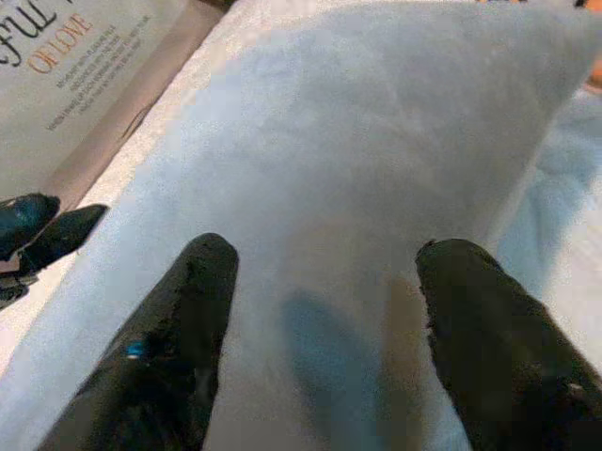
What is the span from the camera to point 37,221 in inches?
9.24

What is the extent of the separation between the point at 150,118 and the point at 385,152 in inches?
29.66

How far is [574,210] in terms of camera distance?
21.7 cm

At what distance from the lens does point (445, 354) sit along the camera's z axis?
3.03 inches

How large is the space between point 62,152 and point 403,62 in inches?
32.15

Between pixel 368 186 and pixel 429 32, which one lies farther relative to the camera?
pixel 429 32

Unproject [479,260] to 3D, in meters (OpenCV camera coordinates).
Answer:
(0.039, 0.008, 0.083)

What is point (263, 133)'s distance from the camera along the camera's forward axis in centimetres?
17.9

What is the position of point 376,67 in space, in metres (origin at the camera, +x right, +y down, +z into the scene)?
(0.038, -0.078, 0.191)

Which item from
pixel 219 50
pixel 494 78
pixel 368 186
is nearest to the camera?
pixel 368 186

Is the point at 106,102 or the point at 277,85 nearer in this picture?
the point at 277,85

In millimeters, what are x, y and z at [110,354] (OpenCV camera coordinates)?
(-31, 21, 62)

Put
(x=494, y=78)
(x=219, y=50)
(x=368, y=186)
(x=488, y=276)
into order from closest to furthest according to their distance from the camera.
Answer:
(x=488, y=276)
(x=368, y=186)
(x=494, y=78)
(x=219, y=50)

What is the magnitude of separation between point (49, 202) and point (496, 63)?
27.6 cm

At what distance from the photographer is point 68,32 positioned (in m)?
0.828

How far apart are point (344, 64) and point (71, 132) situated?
0.804 meters

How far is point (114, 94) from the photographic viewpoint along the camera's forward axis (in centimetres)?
87.6

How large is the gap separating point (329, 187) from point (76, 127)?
844mm

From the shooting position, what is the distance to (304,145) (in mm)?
169

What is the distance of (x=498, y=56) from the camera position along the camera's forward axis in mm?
197

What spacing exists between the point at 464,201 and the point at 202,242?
116mm

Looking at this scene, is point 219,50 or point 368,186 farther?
point 219,50

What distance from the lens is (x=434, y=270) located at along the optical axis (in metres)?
0.088
